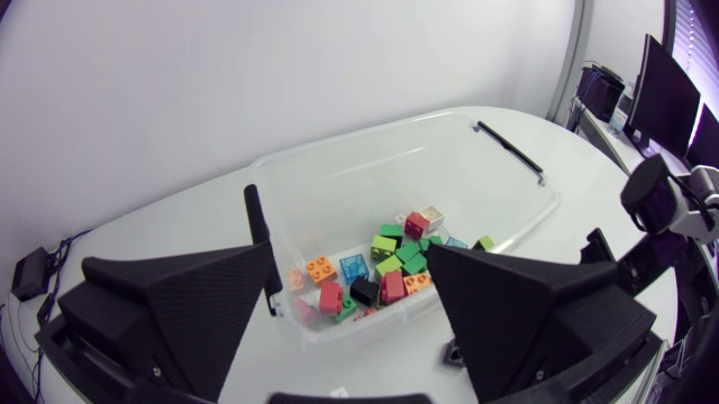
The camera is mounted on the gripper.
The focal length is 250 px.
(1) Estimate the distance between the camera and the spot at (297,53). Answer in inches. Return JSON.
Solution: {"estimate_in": 17.1}
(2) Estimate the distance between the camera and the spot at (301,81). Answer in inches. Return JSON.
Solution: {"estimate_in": 18.8}
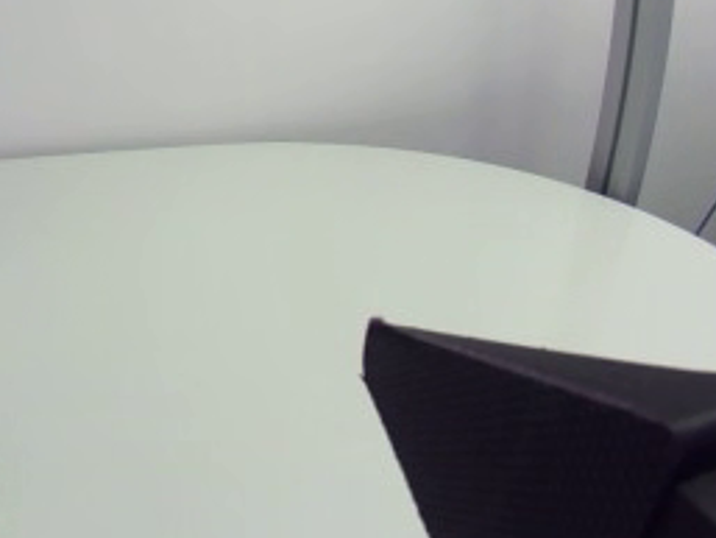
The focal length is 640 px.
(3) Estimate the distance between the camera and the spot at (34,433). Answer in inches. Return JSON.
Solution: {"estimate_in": 12.8}
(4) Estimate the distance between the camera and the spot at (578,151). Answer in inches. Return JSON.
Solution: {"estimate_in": 38.6}
